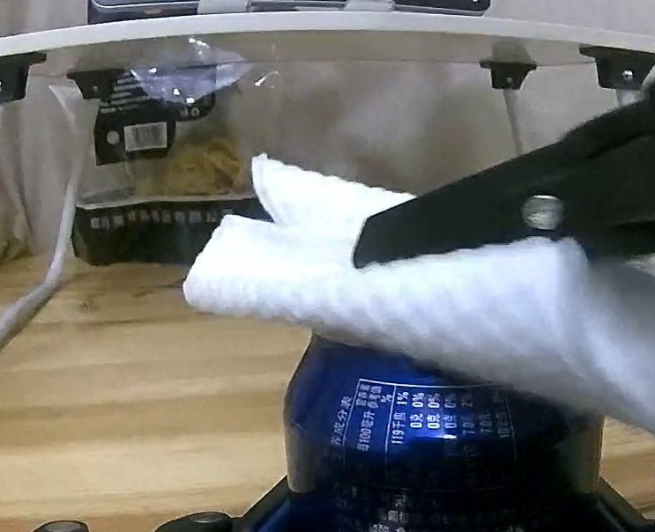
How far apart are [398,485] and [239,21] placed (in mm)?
287

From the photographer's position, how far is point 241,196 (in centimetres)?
65.6

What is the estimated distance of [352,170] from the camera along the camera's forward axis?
2.427 ft

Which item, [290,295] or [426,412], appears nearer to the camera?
[426,412]

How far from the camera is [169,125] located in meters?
0.639

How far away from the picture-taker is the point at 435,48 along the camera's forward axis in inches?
16.02

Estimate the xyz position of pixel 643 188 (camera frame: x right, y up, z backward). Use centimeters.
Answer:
(3.6, 1.0, -7.0)

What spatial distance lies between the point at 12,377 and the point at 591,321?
390mm

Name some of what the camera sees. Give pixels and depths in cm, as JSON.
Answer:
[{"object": "wooden table", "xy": [91, 368], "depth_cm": 40.0}, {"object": "can", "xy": [443, 483], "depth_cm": 9.9}, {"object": "folded paper towel", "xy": [487, 315], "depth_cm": 9.4}]

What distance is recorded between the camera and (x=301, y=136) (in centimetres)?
71.7

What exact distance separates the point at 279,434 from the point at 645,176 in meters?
0.265

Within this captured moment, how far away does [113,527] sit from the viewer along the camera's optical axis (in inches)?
9.38

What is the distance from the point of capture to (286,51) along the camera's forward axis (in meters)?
0.419

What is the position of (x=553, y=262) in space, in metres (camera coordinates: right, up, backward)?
(0.030, 0.001, -0.085)

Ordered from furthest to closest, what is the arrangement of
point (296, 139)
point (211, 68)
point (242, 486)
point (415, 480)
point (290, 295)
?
point (296, 139) > point (211, 68) > point (242, 486) > point (290, 295) > point (415, 480)

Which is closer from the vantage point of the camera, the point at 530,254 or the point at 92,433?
the point at 530,254

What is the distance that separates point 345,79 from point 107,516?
1.821 ft

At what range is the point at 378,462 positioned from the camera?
0.102 meters
